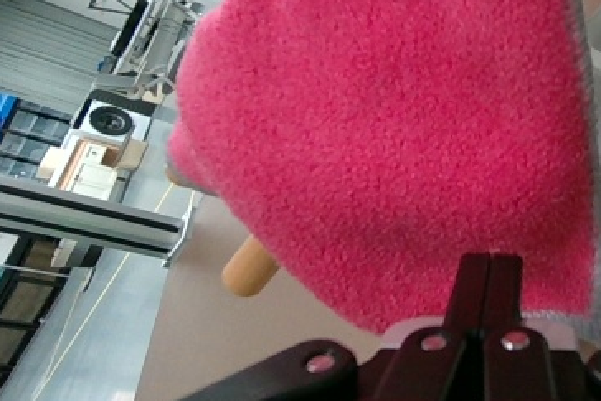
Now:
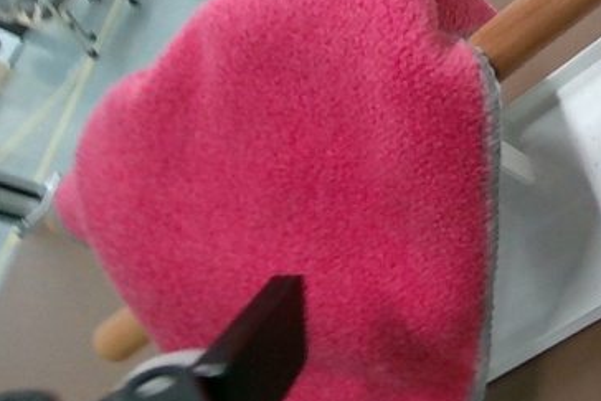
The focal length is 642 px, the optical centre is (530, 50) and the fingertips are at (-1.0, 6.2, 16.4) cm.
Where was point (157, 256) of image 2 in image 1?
[260, 162]
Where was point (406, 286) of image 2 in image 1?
[506, 150]
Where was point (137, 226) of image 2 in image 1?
[238, 138]
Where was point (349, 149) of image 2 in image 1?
[425, 17]
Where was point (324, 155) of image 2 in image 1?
[402, 31]
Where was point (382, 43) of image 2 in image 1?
out of view
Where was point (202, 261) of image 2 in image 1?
[302, 160]
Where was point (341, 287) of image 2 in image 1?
[441, 164]
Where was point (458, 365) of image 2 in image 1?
[574, 241]
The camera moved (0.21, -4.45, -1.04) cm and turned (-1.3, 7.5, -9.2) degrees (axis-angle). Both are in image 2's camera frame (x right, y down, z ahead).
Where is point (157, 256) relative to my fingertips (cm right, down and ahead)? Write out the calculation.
In image 1: (260, 162)
Lens distortion: small
With the camera's turn undone = (260, 162) rotated by (1.3, -7.5, 9.2) degrees = (141, 100)
Shift in y = 100 - 256 = -156 px
Pixels from centre = 100 - 50 = 50 px
Depth = (focal length * move down - pixels from centre * move ahead) / shift = (642 * (-4.45) - 50 * (-1.04)) / (-156) = (-2856.9 - (-52)) / (-156) = -2804.9 / (-156) = 18.0 cm
Right of the camera ~ -10.6 cm
Down from the camera ~ 5.9 cm
From the fingertips = (right, down, depth) - fingertips = (-10.6, 5.9, 18.0) - (-1.0, 6.2, 16.4) = (-9.6, -0.3, 1.6) cm
If I closed now, would that point be between the fingertips? no
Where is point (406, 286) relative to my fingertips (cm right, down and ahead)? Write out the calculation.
In image 1: (506, 150)
Lens distortion: small
With the camera's turn undone = (506, 150) rotated by (1.3, -7.5, 9.2) degrees = (407, 125)
Shift in y = 125 - 286 = -161 px
Pixels from centre = 125 - 50 = 75 px
Depth = (focal length * move down - pixels from centre * move ahead) / shift = (642 * (-4.45) - 75 * (-1.04)) / (-161) = (-2856.9 - (-78)) / (-161) = -2778.9 / (-161) = 17.3 cm
Right of the camera = (x - centre x) * depth / focal length = (406 - 530) * 17.3 / 642 = -3.3 cm
Down from the camera = (y - centre y) * depth / focal length = (286 - 50) * 17.3 / 642 = 6.4 cm
From the fingertips = (right, down, depth) - fingertips = (-3.3, 6.4, 17.3) - (-1.0, 6.2, 16.4) = (-2.3, 0.2, 0.9) cm
If I closed now, would that point be between the fingertips? maybe
